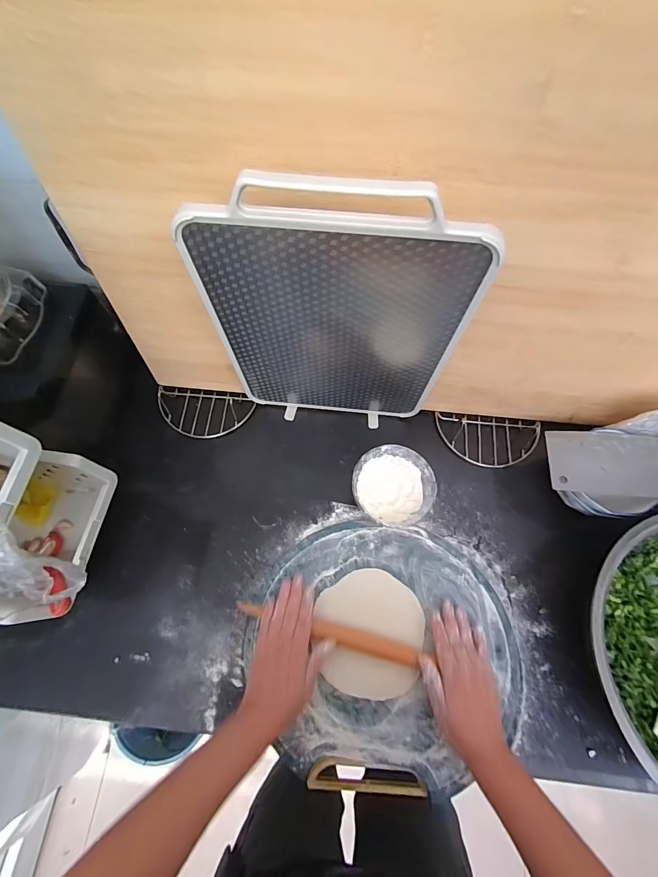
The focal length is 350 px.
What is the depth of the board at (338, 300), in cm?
43.6
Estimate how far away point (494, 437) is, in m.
0.587
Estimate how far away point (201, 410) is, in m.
0.601
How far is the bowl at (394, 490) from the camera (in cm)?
54.2
